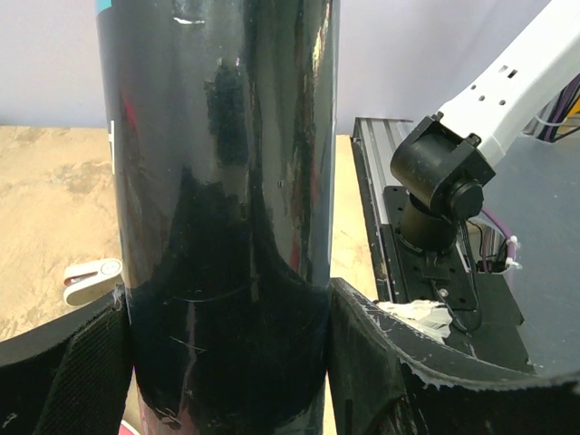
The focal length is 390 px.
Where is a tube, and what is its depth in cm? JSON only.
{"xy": [220, 67], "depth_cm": 8.0}
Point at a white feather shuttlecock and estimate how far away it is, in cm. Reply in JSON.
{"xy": [423, 314], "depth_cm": 33.5}
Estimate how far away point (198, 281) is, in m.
0.095
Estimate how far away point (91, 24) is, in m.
0.618
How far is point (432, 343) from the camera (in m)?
0.091
